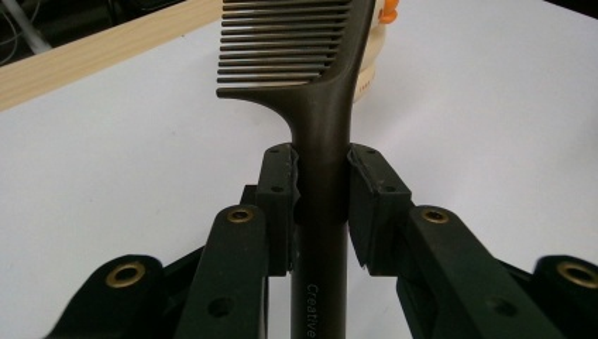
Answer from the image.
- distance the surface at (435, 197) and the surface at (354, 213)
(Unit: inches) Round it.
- roughly 6 in
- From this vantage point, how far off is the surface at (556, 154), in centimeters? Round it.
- roughly 24 cm
